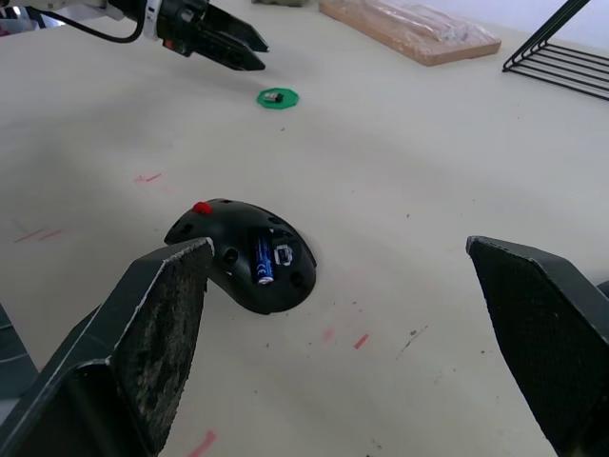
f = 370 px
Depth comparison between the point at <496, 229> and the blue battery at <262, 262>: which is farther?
The point at <496, 229> is deeper.

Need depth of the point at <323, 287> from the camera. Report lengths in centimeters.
23.6 cm, roughly.

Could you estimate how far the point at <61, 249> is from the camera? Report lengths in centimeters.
25.8 cm from the camera.

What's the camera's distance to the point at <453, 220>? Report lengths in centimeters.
It's about 27.7 cm away.

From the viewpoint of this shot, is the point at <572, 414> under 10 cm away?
Yes.

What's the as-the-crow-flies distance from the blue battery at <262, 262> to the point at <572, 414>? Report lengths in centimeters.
Estimated: 17.2 cm.

